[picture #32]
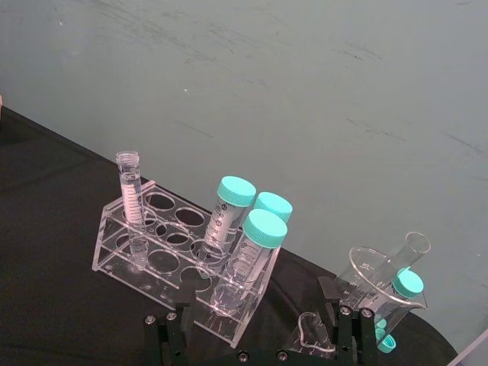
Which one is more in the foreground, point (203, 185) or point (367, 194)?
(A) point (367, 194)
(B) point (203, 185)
A
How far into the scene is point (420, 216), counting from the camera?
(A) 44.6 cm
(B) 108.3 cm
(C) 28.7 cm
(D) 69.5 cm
D
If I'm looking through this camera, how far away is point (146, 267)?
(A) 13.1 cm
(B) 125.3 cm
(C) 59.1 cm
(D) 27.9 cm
D
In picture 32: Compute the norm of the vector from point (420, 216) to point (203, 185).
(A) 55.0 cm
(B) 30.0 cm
A
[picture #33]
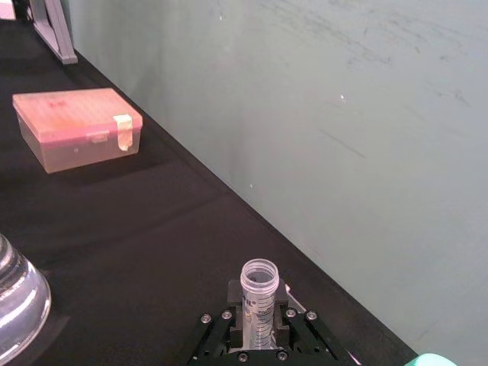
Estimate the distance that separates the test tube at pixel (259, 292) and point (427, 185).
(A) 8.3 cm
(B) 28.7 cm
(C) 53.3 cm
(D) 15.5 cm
C
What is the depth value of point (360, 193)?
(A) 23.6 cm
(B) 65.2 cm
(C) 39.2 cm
B
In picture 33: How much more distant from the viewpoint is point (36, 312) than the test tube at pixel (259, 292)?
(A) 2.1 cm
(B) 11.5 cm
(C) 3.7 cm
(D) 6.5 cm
D
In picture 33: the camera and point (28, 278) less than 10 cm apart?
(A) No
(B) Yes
A
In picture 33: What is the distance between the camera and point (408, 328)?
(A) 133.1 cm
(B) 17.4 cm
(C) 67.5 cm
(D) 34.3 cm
C
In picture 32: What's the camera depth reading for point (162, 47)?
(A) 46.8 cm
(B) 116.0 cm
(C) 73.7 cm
C
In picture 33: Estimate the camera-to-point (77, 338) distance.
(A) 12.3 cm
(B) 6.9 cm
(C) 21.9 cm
C
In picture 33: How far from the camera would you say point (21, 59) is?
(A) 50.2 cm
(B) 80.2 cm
A
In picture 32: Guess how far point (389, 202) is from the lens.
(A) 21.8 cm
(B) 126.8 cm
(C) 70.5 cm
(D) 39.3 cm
C
